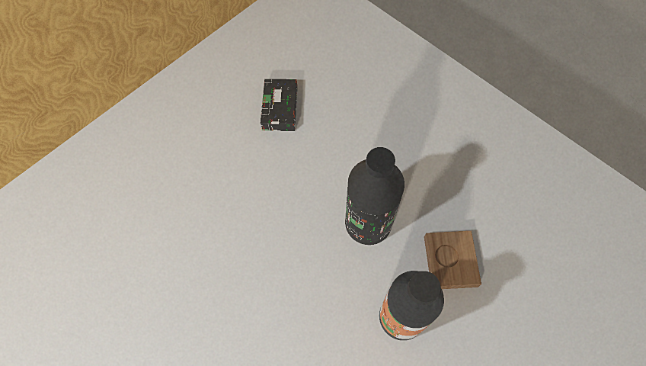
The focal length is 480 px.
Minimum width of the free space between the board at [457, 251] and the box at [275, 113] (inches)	9.7
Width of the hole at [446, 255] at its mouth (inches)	1.2
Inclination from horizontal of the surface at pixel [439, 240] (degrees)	0
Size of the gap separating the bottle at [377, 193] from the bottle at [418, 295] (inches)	2.8
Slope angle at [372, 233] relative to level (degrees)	90
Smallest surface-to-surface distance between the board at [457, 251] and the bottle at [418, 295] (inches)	1.0
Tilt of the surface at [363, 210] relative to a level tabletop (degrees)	90
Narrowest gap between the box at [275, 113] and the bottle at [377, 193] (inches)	5.9
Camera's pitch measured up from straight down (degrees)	25
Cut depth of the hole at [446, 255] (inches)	0.2
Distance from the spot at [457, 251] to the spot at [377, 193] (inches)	6.9
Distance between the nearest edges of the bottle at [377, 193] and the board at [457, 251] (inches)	1.8
